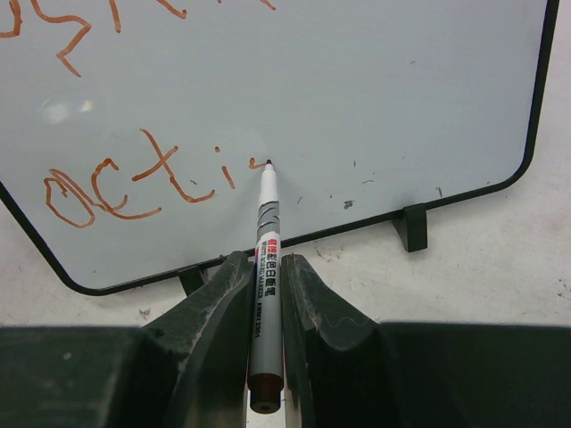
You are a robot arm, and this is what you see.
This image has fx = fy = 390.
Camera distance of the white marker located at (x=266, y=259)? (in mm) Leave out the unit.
147

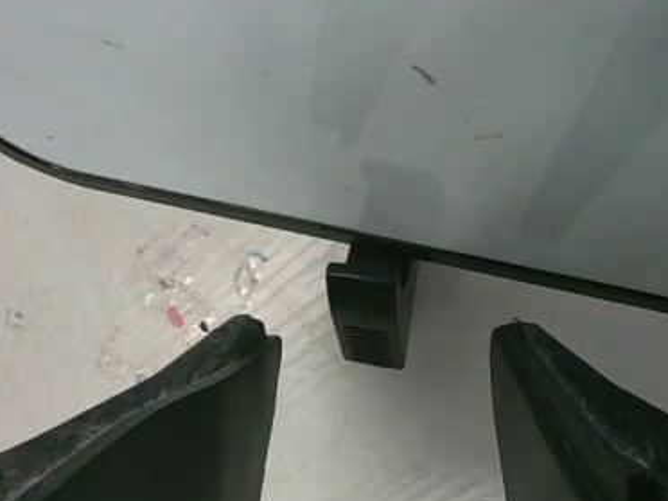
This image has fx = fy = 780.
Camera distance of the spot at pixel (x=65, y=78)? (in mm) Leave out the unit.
124

